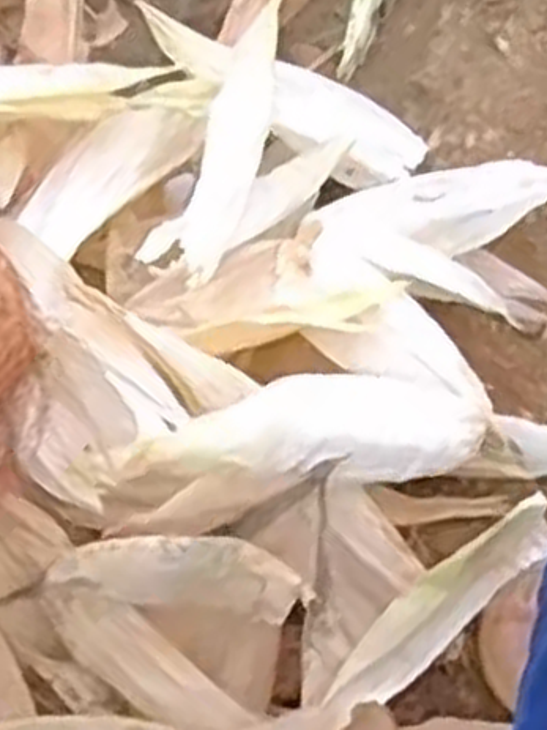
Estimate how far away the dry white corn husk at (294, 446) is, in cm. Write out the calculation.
Endpoints: (87, 504), (477, 410)
Physical size ≈ 18.4 cm
Size in the image = √((477 − 87)² + (504 − 410)²) = 401 px
Focal length ≈ 1190 px
Depth = focal length × physical size / size in the image = 1190 × 18.4 / 401 = 54.6 cm
